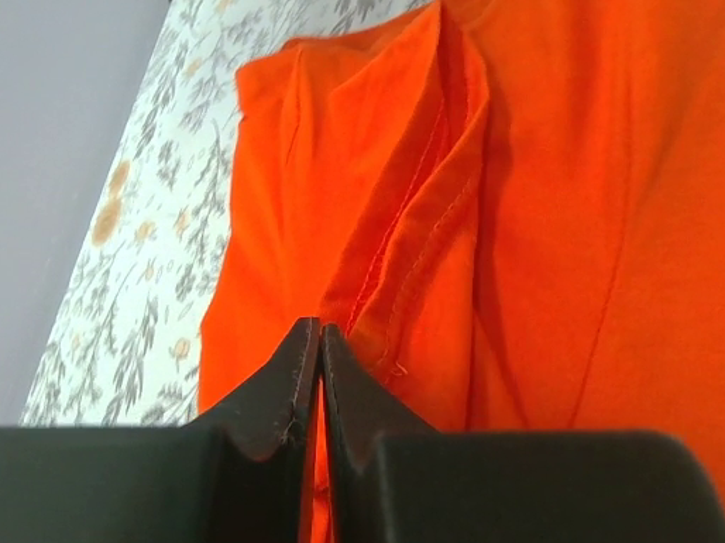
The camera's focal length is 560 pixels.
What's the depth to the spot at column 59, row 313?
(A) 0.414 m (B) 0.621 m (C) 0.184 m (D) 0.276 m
(A)

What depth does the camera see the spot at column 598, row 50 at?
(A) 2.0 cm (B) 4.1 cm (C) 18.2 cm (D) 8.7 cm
(C)

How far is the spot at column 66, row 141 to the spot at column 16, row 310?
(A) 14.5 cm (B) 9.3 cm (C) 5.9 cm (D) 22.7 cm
(A)

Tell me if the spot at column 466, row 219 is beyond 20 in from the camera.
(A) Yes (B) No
(B)

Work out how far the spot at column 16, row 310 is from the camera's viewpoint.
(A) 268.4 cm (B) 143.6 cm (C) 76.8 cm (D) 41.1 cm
(D)

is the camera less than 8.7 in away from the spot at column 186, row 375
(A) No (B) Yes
(A)

